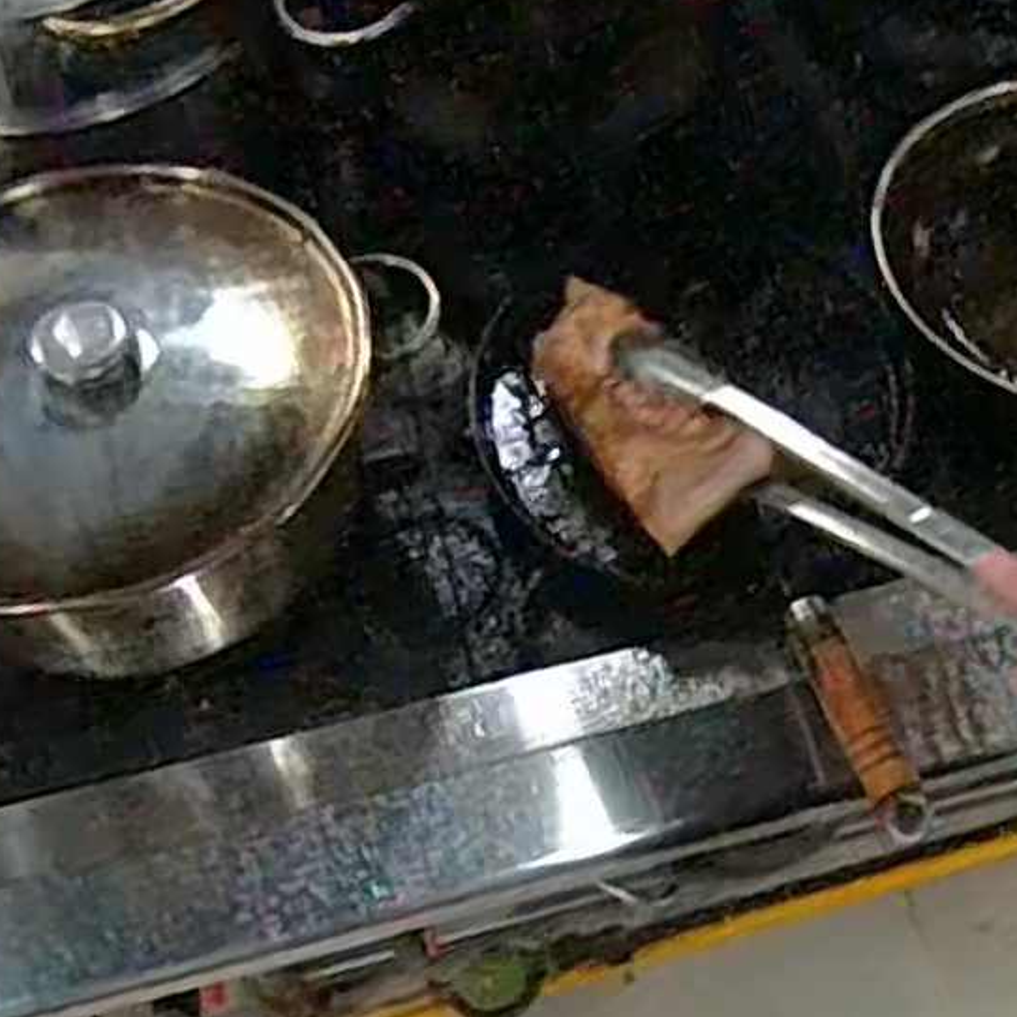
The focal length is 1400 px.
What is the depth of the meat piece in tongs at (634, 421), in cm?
74.1
